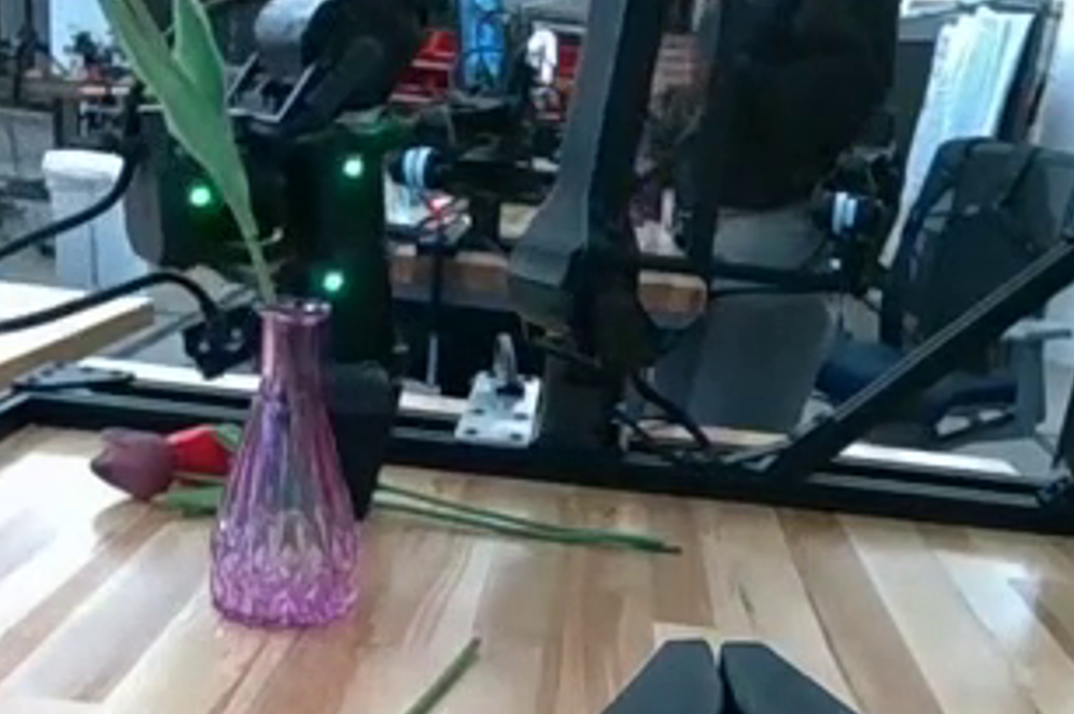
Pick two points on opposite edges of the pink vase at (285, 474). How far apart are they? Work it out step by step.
Actual size ≈ 14.8 cm
Edge pixels: (285, 302), (285, 624)
Size in pixels = 624 - 302 = 322 px
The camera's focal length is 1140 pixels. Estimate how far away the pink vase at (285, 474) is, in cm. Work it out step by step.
Distance from the camera = focal length × actual size / size in pixels = 1140 × 14.8 / 322 = 52.4 cm
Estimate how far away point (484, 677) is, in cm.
51.0
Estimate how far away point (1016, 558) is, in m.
0.733
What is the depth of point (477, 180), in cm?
193.3
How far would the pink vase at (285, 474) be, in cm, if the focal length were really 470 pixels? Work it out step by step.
Distance from the camera = focal length × actual size / size in pixels = 470 × 14.8 / 322 = 21.6 cm
